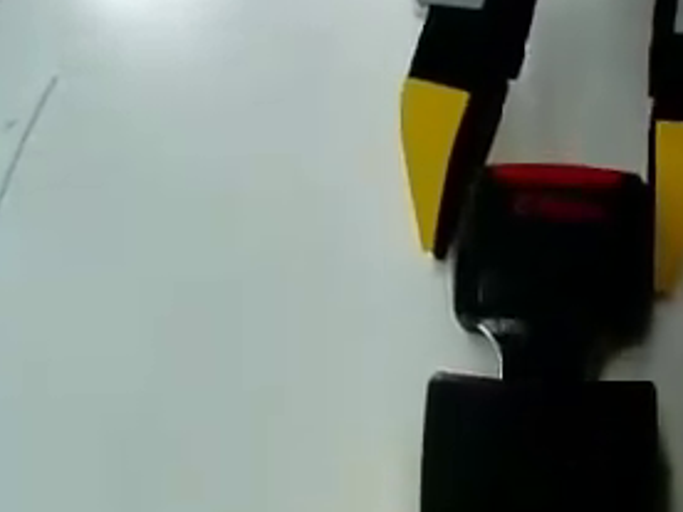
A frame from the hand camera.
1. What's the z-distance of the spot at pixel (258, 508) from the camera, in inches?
Approximately 5.7 inches.
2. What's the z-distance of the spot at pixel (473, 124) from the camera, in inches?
Approximately 5.5 inches.
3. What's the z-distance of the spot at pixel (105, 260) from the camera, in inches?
Approximately 8.5 inches.
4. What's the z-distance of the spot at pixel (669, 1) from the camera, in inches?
Approximately 4.1 inches.
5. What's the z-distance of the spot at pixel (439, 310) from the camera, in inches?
Approximately 6.0 inches.
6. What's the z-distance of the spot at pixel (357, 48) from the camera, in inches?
Approximately 8.6 inches.
